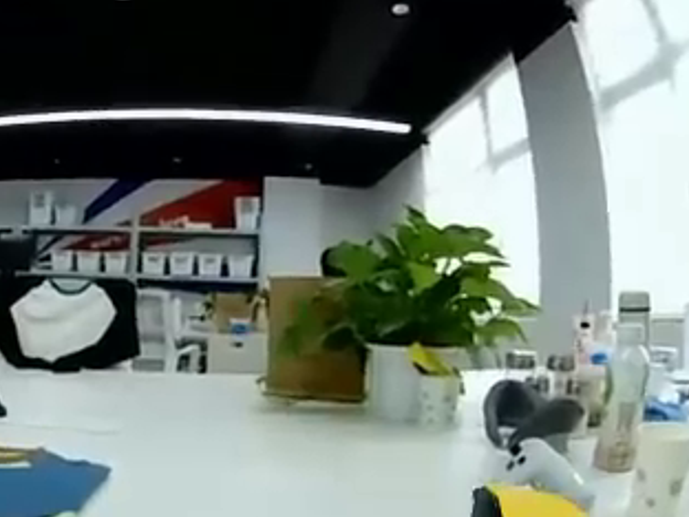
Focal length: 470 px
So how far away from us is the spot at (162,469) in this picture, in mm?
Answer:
442
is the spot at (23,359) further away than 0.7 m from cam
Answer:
yes
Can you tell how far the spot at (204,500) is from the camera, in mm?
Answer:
381
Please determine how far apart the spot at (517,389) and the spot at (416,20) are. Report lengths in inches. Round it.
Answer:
105
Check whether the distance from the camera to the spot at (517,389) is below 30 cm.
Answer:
no
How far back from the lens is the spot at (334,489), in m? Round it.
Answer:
0.44
